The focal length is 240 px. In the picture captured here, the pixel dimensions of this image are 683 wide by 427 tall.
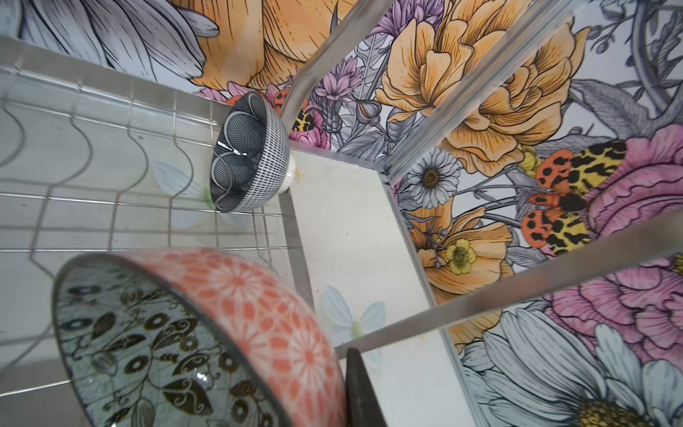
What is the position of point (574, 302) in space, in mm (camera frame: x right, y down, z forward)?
(334, 98, 331)

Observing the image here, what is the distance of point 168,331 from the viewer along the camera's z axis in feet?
0.368

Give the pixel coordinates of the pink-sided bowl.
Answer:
(259,307)

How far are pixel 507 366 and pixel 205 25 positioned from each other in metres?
0.625

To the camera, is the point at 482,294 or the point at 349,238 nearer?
the point at 482,294

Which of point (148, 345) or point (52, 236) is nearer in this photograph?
point (148, 345)

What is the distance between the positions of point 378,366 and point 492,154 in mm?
383

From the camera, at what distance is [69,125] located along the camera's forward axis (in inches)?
8.23

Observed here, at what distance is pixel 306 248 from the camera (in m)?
0.329

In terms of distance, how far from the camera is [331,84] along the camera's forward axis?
38.1 centimetres

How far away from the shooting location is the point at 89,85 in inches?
9.06

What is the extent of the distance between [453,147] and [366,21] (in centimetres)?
36.9

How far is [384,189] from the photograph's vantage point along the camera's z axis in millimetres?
517

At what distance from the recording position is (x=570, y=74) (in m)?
0.344

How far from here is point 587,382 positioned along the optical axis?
1.040 ft

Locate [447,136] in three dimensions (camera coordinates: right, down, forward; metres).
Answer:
(0.233, -0.174, 0.494)

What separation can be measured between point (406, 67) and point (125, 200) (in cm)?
41.5
